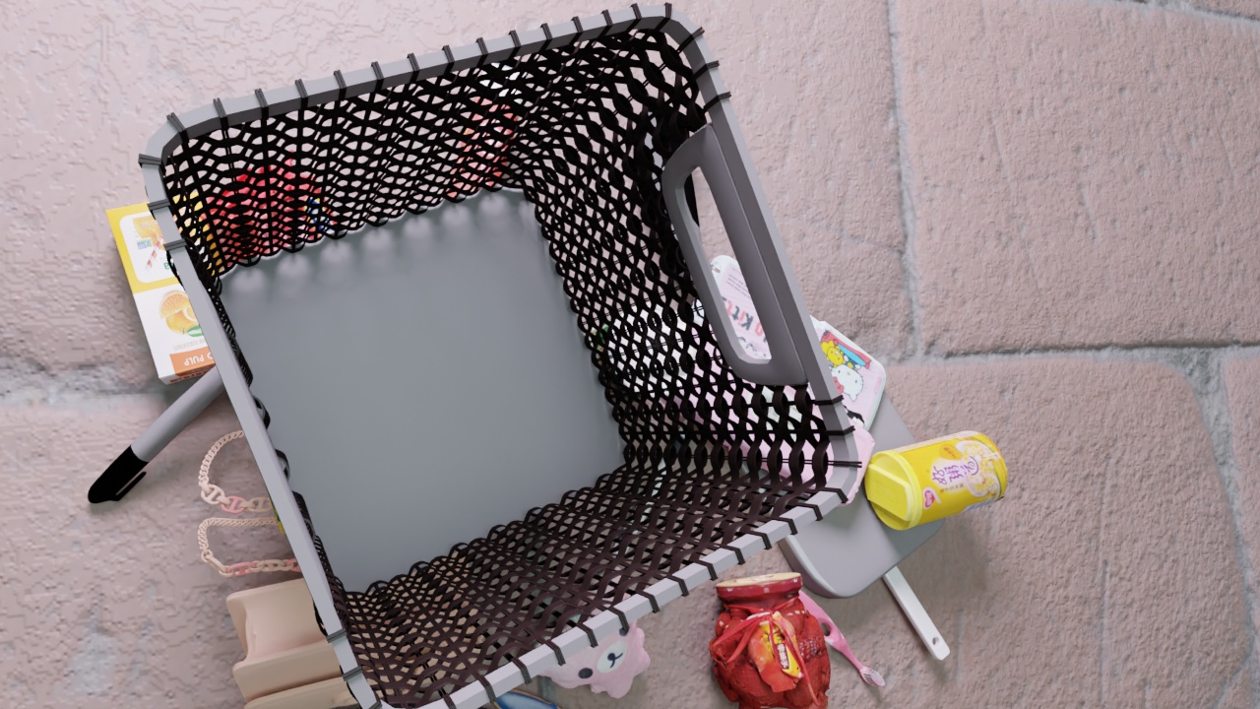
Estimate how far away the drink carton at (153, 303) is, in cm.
61.7
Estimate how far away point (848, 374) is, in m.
0.743
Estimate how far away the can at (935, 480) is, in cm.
77.4
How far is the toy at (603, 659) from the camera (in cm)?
68.8
